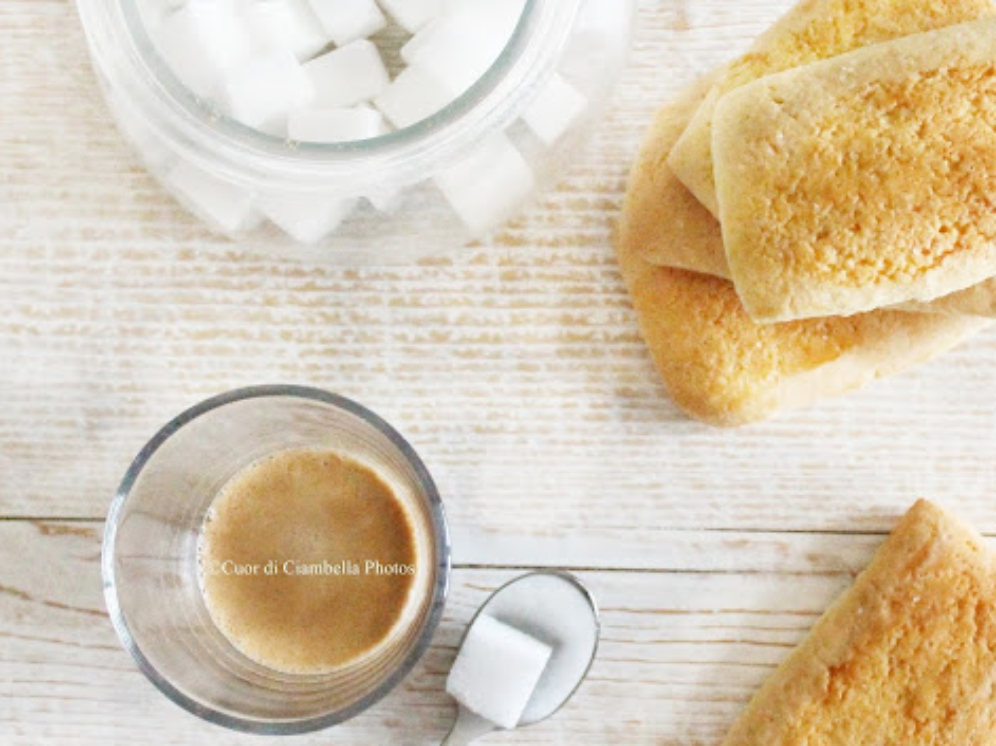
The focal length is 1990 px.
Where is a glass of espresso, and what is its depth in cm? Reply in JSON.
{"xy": [275, 561], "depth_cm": 37.1}
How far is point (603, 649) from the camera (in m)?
0.385
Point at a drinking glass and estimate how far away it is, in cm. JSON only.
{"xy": [174, 556], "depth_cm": 37.0}
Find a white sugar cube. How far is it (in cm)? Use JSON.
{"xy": [498, 670], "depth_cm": 37.2}
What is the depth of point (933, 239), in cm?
33.5
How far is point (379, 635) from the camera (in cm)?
37.1
